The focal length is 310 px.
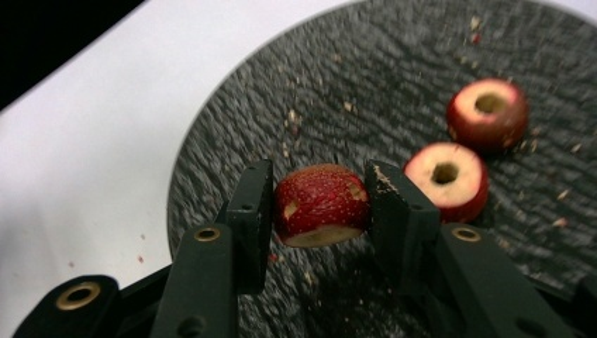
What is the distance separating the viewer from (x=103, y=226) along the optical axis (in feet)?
0.67

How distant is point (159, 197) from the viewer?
0.20 metres

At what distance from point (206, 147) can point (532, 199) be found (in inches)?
6.13

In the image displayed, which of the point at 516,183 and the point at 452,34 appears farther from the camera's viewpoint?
the point at 452,34

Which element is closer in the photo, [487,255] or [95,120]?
[487,255]

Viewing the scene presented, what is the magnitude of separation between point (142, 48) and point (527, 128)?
0.35m

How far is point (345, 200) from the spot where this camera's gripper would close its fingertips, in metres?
0.03

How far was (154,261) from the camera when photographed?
6.80 inches

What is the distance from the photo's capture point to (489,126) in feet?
0.38

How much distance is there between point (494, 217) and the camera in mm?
111

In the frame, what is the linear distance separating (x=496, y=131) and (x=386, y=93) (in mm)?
61

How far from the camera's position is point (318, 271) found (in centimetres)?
12.4

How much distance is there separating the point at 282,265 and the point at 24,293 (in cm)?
18.5

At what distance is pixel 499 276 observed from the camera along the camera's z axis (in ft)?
0.18

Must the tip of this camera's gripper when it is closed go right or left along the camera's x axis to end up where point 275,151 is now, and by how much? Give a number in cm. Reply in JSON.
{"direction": "left", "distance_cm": 2.1}

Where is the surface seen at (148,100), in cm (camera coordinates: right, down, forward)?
(-13.3, -6.0, 27.1)

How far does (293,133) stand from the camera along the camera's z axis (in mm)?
172

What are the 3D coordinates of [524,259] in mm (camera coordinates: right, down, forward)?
(74, 30, 99)

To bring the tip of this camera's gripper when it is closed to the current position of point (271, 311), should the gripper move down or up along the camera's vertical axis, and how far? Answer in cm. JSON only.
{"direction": "down", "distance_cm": 4.8}

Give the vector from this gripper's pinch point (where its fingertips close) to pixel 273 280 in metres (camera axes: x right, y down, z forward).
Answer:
(-0.019, 0.040, 0.014)

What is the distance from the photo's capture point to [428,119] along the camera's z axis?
0.14 metres

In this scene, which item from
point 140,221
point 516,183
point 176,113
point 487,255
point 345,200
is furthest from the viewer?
point 176,113

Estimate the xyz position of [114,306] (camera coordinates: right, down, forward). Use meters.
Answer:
(-0.033, 0.025, 0.055)

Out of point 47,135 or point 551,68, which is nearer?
point 551,68

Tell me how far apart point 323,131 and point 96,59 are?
13.43 inches

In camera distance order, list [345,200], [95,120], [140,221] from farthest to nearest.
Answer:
[95,120], [140,221], [345,200]

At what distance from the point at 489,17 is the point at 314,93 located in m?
0.10
